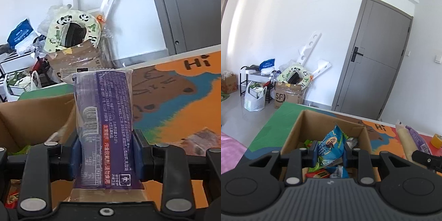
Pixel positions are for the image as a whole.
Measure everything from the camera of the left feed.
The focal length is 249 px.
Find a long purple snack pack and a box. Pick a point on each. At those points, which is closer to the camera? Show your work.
Long purple snack pack: at (102, 107), depth ≈ 14.1 cm
Box: at (20, 120), depth ≈ 35.2 cm
Comparison: 14.1 < 35.2
Closer: long purple snack pack
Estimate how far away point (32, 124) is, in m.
0.350
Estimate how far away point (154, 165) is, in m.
0.094
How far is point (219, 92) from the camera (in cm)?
37.5
